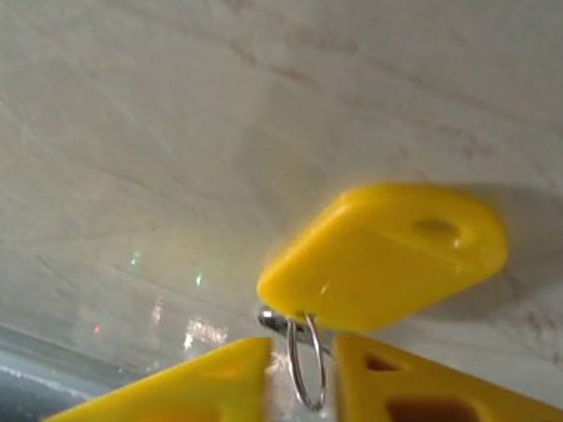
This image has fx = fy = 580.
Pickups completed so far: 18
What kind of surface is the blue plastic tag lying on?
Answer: The plastic tag is yellow, not blue, and it is lying on a pale, marbled surface.
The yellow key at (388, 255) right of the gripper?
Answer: Yes
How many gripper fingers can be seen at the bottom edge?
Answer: Two fingers
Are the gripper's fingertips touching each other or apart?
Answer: They are apart, with a gap between them.
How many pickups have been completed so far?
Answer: So far, 18 pickups have been completed.
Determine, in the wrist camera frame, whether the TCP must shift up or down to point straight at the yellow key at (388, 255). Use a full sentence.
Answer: In the camera picture, the jaws need to travel toward the yellow key at (388, 255) by going up.
